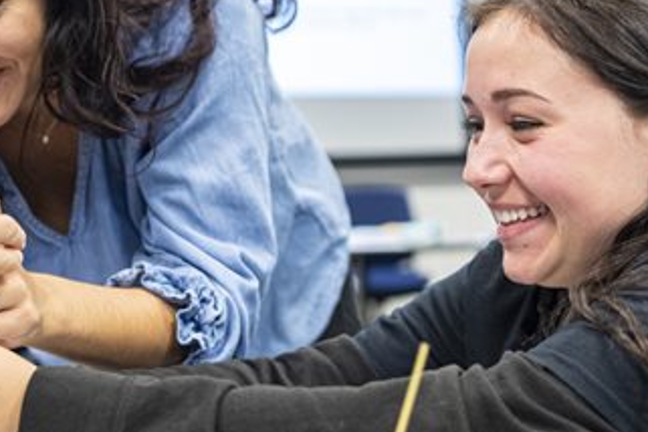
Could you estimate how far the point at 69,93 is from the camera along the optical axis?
155 cm

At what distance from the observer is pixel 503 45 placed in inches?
53.2

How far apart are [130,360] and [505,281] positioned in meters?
0.44

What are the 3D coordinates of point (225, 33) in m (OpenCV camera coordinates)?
(-0.12, -0.23, 1.65)

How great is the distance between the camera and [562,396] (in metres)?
1.07

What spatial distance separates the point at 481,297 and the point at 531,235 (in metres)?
0.20

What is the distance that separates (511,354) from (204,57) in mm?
656

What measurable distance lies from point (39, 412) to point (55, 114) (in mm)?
573

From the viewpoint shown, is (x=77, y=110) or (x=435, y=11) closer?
(x=77, y=110)

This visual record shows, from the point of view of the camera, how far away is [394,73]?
5.78m

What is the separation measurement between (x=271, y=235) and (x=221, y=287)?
139mm

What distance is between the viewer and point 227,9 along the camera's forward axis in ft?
5.46

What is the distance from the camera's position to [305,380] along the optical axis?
1504 mm

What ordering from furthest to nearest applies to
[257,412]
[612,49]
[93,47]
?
1. [93,47]
2. [612,49]
3. [257,412]

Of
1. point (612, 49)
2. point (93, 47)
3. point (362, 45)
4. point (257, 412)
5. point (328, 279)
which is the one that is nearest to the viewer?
point (257, 412)

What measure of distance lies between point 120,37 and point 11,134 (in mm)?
224

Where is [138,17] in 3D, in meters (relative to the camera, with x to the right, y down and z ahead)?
(-0.23, -0.24, 1.62)

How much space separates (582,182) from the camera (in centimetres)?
132

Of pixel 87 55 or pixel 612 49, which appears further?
pixel 87 55

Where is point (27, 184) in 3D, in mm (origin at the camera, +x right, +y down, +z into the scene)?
(-384, -41, 1718)

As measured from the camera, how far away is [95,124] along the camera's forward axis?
5.15 ft

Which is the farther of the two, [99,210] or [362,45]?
[362,45]

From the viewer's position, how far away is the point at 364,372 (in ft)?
5.08
